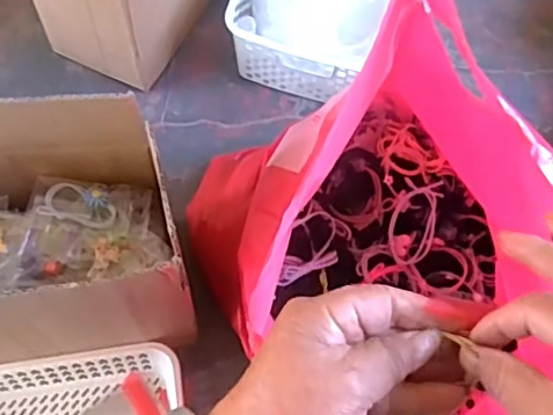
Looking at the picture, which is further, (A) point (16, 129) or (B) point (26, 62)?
(B) point (26, 62)

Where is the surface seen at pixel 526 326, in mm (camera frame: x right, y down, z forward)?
(110, 52, 282)

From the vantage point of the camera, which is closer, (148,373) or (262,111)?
(148,373)

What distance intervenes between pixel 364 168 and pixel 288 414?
0.333m

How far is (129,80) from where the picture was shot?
73.0 centimetres

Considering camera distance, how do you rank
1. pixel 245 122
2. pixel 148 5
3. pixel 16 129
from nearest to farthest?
pixel 16 129 → pixel 148 5 → pixel 245 122

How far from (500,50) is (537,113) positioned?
11.1cm

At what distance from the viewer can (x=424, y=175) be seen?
57.7cm

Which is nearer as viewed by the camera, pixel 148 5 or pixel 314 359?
pixel 314 359

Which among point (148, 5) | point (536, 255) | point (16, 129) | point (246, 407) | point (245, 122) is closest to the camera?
point (246, 407)

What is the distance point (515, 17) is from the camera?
841mm

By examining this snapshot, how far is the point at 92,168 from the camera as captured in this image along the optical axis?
0.554 metres

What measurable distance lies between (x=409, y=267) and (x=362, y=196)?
7.7cm

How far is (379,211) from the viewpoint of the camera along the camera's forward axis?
0.559m

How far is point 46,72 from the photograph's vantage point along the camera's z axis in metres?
0.756

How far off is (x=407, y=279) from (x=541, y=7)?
505 millimetres

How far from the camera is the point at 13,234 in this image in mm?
539

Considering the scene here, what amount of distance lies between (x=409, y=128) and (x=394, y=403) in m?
0.358

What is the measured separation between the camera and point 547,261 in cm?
30.5

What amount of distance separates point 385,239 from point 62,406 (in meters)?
0.327

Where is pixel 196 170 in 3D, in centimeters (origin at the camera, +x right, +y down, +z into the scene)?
(-8.6, -4.0, 70.8)

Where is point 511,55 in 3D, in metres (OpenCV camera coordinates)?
(0.299, -0.194, 0.810)

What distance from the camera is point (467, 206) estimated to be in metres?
0.584
